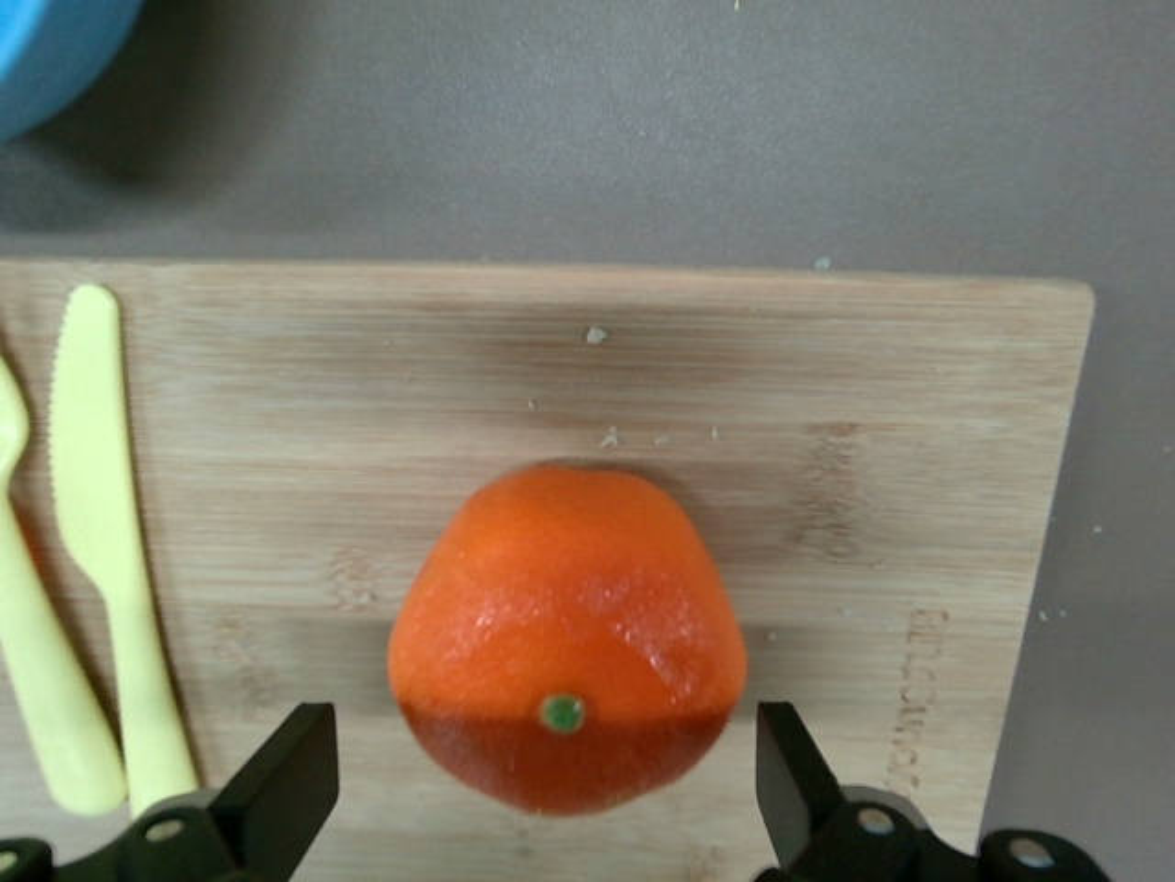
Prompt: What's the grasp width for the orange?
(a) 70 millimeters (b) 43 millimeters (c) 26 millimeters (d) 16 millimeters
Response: (a) 70 millimeters

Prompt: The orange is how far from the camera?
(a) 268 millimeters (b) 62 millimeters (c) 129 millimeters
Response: (c) 129 millimeters

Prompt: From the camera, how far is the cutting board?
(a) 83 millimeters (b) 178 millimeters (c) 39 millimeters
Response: (b) 178 millimeters

